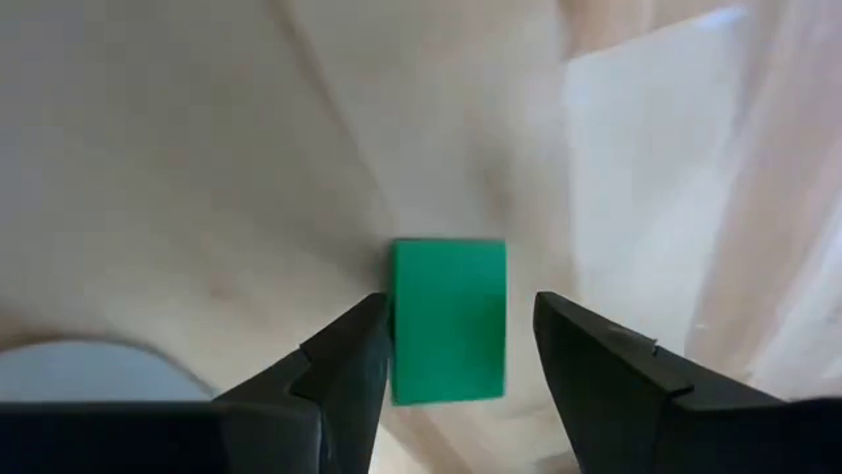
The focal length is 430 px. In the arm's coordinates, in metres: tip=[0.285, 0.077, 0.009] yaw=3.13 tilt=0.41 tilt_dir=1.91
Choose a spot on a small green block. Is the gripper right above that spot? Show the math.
Small green block: pixel (449, 320)
Spot straight below the gripper: (469, 302)
Error right in the picture ≈ -0.006 m
Error up in the picture ≈ -0.004 m
Picture right, in the arm's axes = (cos(yaw), sin(yaw)) = (cos(3.13), sin(3.13)) = (-1.000, 0.012)
Picture up, in the arm's axes = (-sin(yaw), cos(yaw)) = (-0.012, -1.000)
Move = error right × picture right + error up × picture up = -0.006 × (-1.000, 0.012) + (-0.004) × (-0.012, -1.000) = (0.006, 0.004) m
New position = tip + move = (0.285, 0.077) + (0.006, 0.004) = (0.291, 0.081) m
Distance to move = √(0.006² + 0.004²) = 0.007 m
Lined up (within 0.02 m)? 0.007 < 0.02, so yes
